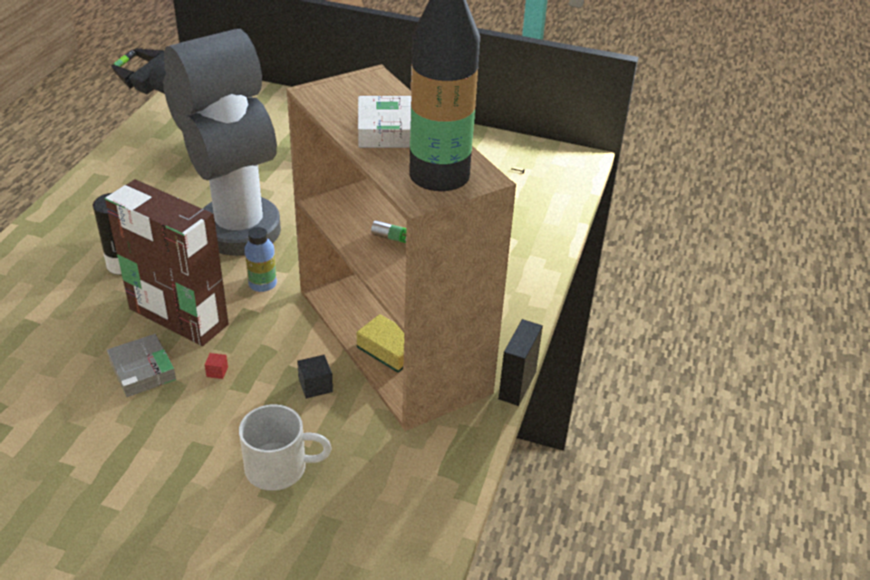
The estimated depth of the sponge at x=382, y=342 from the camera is 4.8 feet.
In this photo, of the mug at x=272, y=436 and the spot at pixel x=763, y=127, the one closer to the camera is the mug at x=272, y=436.
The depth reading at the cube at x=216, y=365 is 4.7 feet.
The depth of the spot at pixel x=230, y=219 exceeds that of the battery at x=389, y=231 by 0.8 feet.
